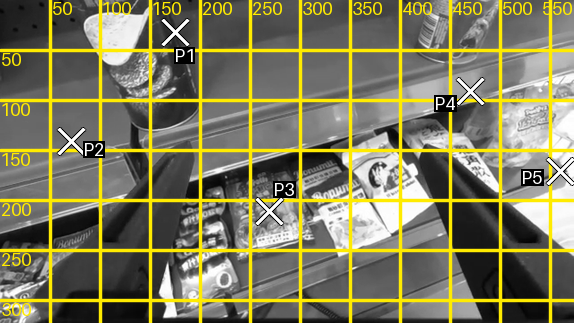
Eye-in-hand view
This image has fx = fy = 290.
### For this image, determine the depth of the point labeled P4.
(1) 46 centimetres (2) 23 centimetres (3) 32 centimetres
(3)

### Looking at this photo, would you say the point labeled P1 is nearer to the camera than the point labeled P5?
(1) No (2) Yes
(2)

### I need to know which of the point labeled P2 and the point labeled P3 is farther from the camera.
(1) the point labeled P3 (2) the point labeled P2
(1)

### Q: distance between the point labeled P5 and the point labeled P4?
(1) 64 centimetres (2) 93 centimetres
(1)

